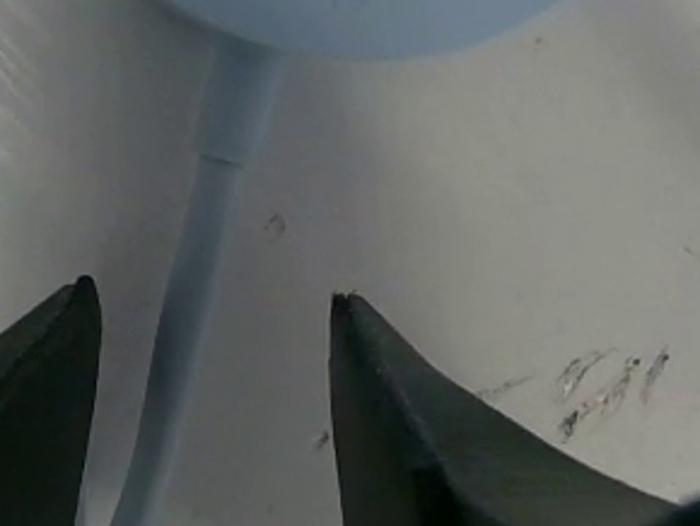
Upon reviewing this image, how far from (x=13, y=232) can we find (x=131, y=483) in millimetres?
50

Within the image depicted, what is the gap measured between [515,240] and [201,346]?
0.192ft

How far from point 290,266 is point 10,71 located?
57 mm

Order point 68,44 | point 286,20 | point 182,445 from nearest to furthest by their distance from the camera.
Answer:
point 286,20 → point 68,44 → point 182,445

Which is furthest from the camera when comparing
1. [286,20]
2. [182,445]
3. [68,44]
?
[182,445]

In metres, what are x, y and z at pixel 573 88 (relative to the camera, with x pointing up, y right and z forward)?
(0.031, 0.038, 0.167)

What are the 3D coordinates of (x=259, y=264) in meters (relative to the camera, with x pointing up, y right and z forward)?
(0.000, -0.016, 0.162)

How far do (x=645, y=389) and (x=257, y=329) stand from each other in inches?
3.02

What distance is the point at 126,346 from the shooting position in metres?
0.16

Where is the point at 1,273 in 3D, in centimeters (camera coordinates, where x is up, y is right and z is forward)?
(-0.2, -5.7, 15.1)

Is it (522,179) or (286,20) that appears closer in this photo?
(286,20)

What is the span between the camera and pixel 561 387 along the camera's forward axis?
18.3cm

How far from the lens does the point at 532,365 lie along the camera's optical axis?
181 millimetres

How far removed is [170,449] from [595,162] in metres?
0.09

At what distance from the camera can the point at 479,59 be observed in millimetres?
161

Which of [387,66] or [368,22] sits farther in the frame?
[387,66]

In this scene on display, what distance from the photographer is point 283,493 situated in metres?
0.17

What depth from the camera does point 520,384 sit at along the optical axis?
0.594 feet

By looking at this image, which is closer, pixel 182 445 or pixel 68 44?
pixel 68 44

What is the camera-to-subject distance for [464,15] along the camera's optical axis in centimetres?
12.8

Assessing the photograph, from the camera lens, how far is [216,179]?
0.15 m

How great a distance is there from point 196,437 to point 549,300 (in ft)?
0.22

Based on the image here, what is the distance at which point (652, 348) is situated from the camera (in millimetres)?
186
